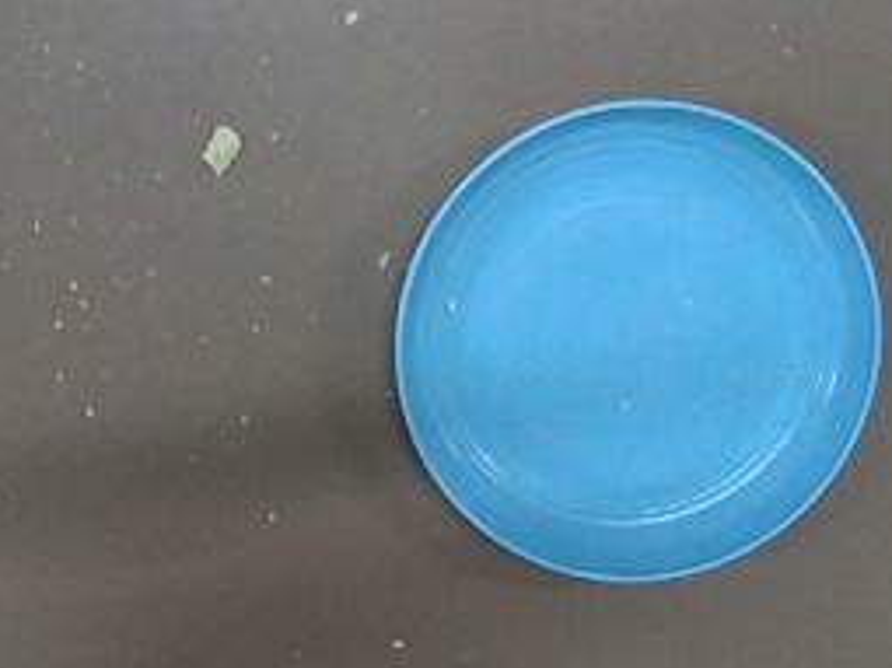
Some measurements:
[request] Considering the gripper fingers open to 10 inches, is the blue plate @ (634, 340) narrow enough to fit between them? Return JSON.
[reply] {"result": true}
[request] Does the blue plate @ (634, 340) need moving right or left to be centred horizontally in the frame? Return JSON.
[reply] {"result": "left"}
